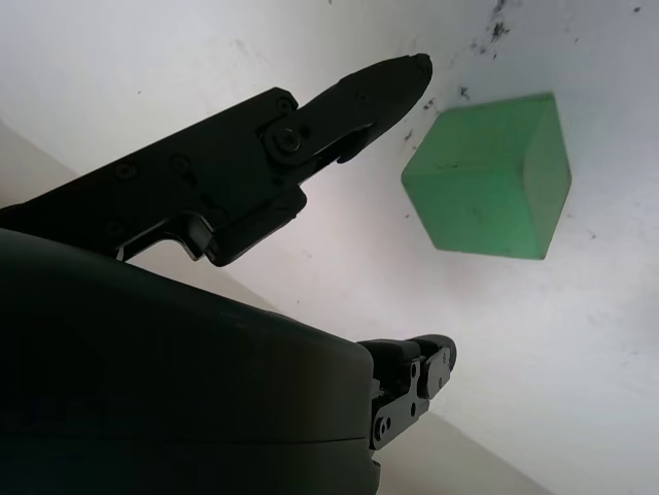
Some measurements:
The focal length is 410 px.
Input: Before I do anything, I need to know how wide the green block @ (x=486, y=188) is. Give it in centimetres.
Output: approximately 7.1 centimetres
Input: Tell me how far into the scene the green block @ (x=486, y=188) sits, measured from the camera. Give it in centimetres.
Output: approximately 14.8 centimetres
